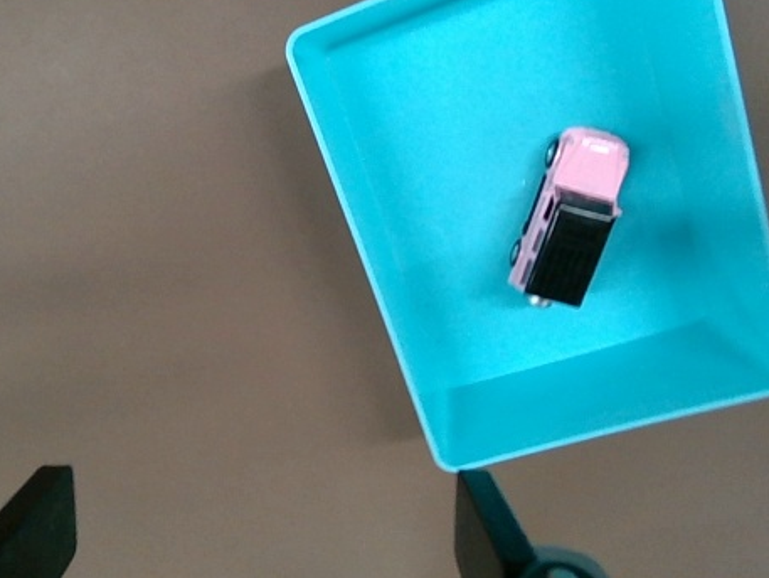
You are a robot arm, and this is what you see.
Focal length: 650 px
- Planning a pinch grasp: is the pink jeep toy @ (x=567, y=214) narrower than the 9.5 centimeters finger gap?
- Yes
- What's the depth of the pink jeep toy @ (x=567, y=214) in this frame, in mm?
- 447 millimeters
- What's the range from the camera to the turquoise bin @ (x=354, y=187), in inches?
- 18 inches
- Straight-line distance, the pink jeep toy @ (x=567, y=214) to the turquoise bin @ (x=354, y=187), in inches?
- 6 inches
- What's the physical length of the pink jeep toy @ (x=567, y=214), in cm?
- 13 centimeters
